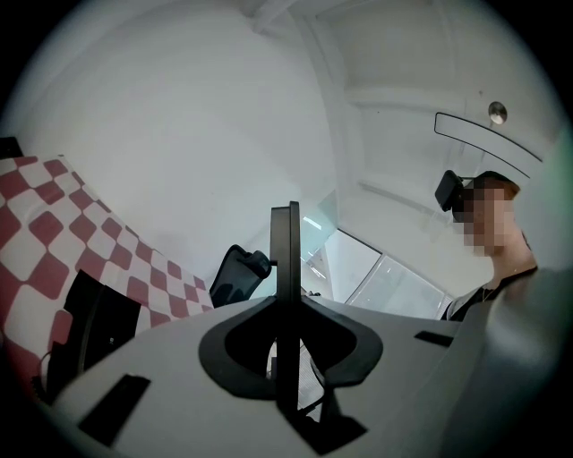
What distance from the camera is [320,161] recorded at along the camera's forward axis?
4.690 feet

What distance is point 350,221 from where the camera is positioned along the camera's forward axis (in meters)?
2.17

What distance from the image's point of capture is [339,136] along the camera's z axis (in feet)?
4.88

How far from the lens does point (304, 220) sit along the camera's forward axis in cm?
167.7

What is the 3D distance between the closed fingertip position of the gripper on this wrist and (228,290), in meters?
1.02

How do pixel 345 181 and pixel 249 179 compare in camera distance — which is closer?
pixel 249 179

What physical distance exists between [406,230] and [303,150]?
1874mm

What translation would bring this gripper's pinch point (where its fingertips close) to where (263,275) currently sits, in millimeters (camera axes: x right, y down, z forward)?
(-199, 334, 1038)

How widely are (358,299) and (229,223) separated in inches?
72.05

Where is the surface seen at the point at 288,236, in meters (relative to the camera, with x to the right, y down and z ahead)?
(0.003, 0.004, 0.109)

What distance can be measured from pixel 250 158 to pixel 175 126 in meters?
0.58

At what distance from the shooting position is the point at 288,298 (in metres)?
0.10

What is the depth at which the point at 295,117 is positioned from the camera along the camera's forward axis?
101.8 centimetres

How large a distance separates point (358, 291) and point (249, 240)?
5.061ft

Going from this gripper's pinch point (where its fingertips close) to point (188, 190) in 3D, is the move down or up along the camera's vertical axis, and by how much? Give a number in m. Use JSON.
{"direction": "up", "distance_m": 0.346}

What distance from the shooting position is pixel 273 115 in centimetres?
90.9

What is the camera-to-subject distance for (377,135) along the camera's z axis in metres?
1.45

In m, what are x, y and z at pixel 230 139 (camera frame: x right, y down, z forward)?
(-0.398, -0.676, 0.830)

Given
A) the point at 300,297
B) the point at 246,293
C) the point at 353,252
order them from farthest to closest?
the point at 353,252 → the point at 246,293 → the point at 300,297

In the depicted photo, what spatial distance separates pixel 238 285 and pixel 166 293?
74.3 cm

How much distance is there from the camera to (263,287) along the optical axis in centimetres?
182.4

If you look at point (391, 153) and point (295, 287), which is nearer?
point (295, 287)

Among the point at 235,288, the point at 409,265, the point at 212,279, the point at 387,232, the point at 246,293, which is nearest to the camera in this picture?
the point at 235,288

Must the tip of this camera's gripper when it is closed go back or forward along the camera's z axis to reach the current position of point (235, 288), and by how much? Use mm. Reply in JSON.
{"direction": "forward", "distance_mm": 891}

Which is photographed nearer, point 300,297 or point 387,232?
point 300,297

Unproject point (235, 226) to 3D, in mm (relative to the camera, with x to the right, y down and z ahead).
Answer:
(-448, -47, 1183)

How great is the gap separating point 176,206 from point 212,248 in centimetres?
47.6
